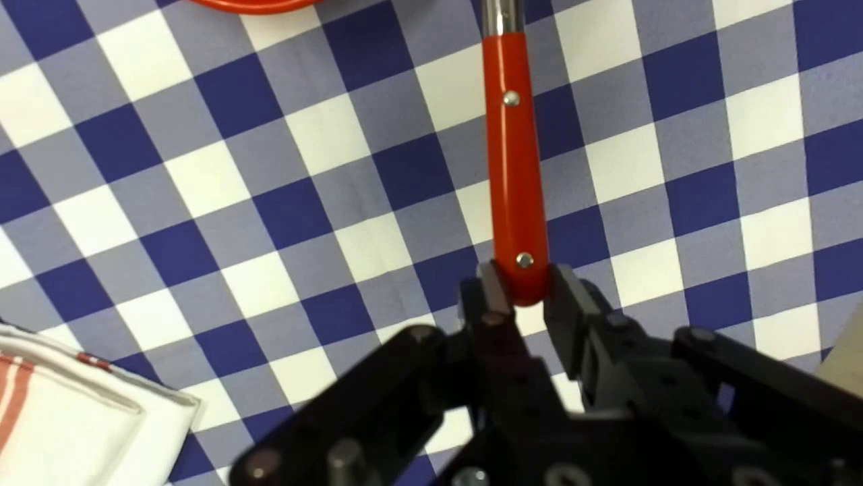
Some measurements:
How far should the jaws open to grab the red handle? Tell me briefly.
My estimate is 0.016 m.
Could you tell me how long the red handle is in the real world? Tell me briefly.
It's 0.090 m long.
